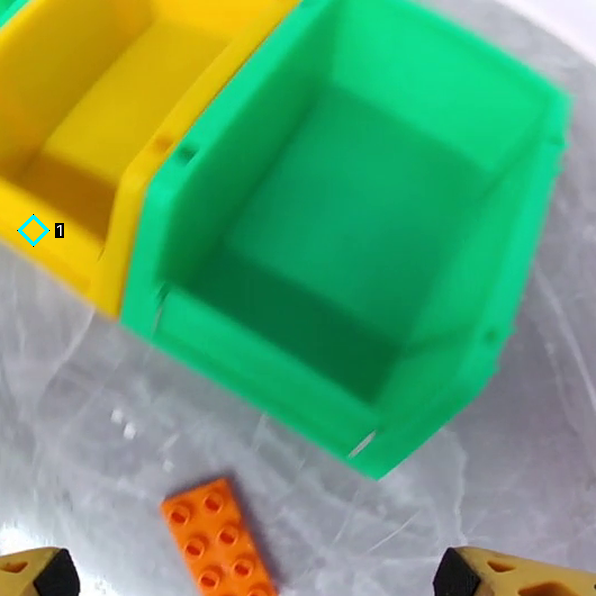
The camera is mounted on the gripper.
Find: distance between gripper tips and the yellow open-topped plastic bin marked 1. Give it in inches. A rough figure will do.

6 inches

